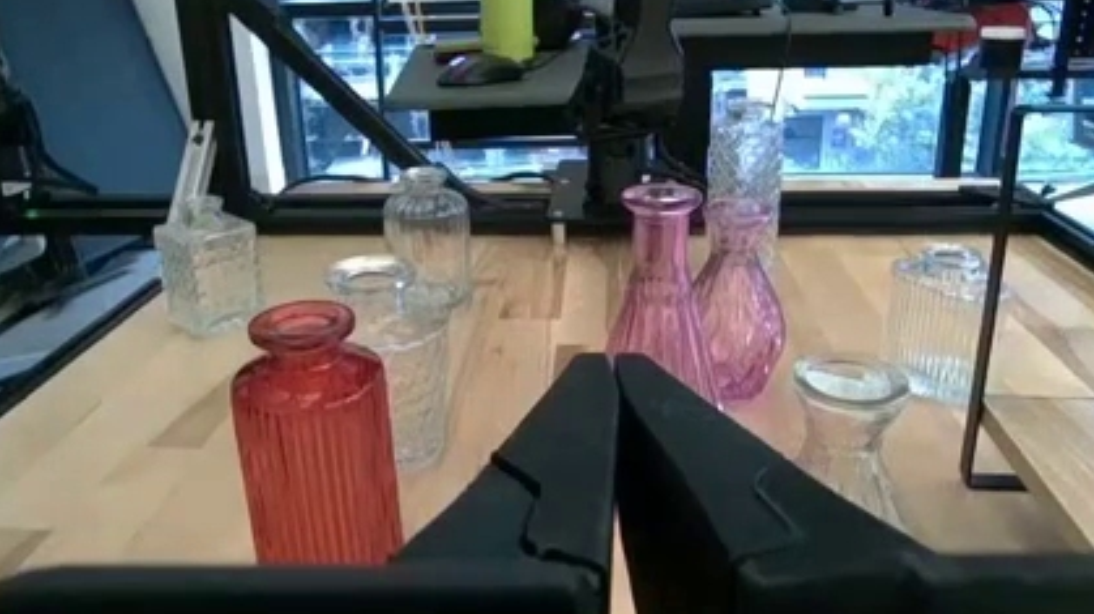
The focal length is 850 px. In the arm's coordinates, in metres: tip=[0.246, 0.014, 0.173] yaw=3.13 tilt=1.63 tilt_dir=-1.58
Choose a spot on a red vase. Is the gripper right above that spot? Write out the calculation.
Red vase: pixel (306, 393)
Where the gripper would land: below the picture
Offset right in the picture ≈ -0.088 m
Offset up in the picture ≈ 0.147 m
Picture right, in the arm's axes = (cos(yaw), sin(yaw)) = (cos(3.13), sin(3.13)) = (-1.000, 0.012)
Picture up, in the arm's axes = (-sin(yaw), cos(yaw)) = (-0.012, -1.000)
Move = offset right * picture right + offset up * picture up = -0.088 * (-1.000, 0.012) + 0.147 * (-0.012, -1.000) = (0.086, -0.148) m
Target = tip + move = (0.246, 0.014) + (0.086, -0.148) = (0.332, -0.134) m
Distance to move = sqrt(0.086^2 + (-0.148)^2) = 0.171 m
Lined up (within 0.02 m)? 0.171 >= 0.02, so no
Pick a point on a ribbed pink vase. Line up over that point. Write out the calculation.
Ribbed pink vase: pixel (656, 330)
Where the gripper would land: below the picture
Offset right in the picture ≈ 0.039 m
Offset up in the picture ≈ 0.255 m
Picture right, in the arm's axes = (cos(yaw), sin(yaw)) = (cos(3.13), sin(3.13)) = (-1.000, 0.012)
Picture up, in the arm's axes = (-sin(yaw), cos(yaw)) = (-0.012, -1.000)
Move = offset right * picture right + offset up * picture up = 0.039 * (-1.000, 0.012) + 0.255 * (-0.012, -1.000) = (-0.042, -0.255) m
Target = tip + move = (0.246, 0.014) + (-0.042, -0.255) = (0.204, -0.241) m
Distance to move = sqrt((-0.042)^2 + (-0.255)^2) = 0.258 m
Lined up already (within 0.02 m)? 0.258 >= 0.02, so no
